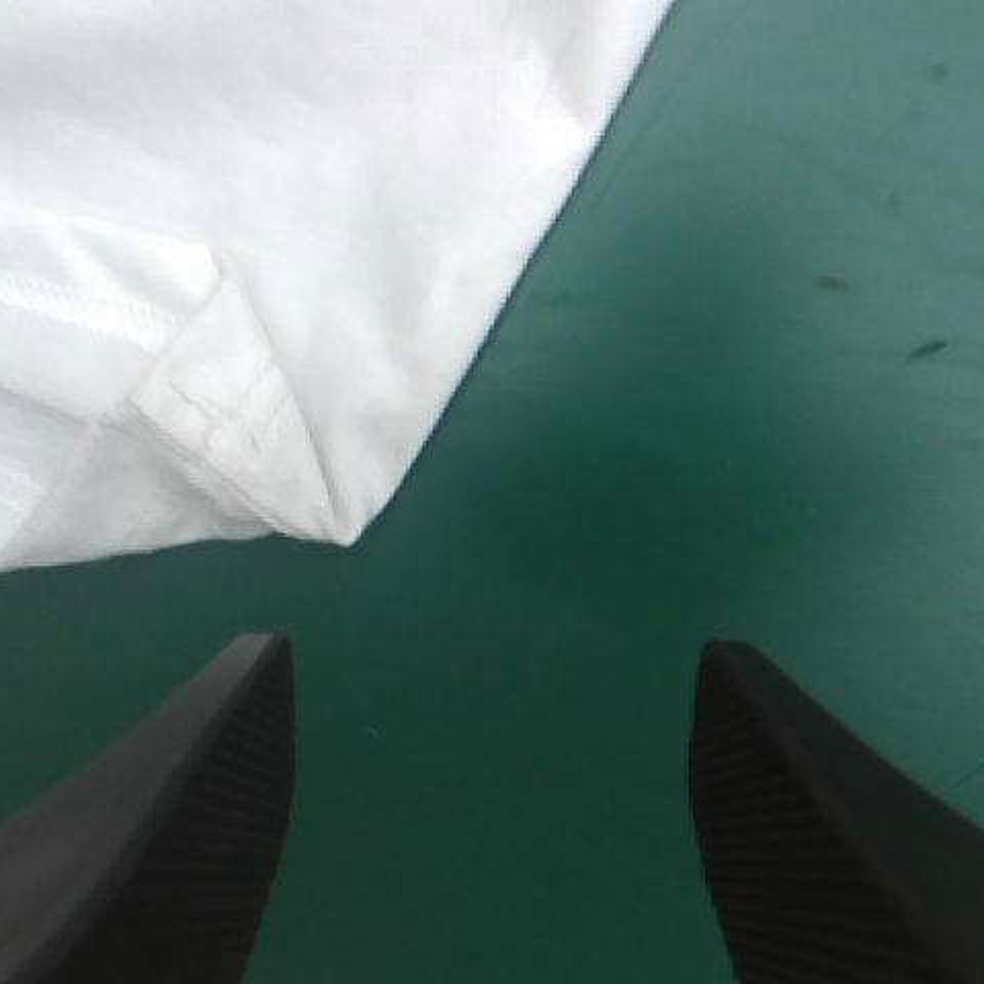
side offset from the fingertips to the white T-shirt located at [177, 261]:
left 2.2 inches
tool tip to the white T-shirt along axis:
3.0 inches
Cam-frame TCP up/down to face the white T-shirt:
up
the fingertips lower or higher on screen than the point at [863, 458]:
lower
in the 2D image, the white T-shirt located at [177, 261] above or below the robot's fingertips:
above
